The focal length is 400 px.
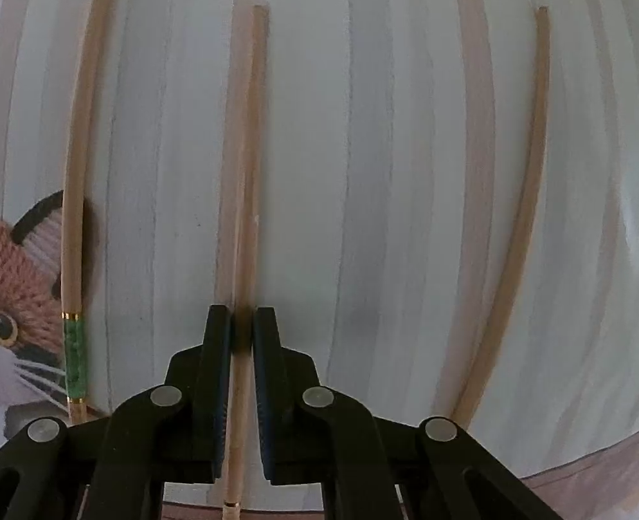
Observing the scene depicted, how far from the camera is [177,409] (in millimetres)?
72

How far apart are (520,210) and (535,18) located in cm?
8.5

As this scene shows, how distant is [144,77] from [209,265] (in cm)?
7.2

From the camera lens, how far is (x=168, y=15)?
0.118 m

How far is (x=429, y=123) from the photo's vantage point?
0.441 ft

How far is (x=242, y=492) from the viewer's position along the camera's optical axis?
14.9 cm

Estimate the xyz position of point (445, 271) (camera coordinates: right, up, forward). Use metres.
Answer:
(0.048, -0.005, 0.144)

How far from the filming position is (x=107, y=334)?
134 mm

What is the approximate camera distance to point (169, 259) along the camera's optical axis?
0.434 feet

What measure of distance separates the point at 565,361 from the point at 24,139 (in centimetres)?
25.7

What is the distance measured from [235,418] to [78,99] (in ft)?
0.438

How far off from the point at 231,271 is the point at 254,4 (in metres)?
0.098

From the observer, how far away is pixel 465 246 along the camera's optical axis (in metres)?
0.143

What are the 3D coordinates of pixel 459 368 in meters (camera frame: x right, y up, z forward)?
(0.059, -0.045, 0.152)

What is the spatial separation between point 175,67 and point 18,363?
5.63 inches

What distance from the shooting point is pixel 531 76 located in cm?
13.7

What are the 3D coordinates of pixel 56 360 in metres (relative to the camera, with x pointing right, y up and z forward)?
(-0.105, -0.045, 0.134)

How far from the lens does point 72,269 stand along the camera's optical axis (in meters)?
0.128
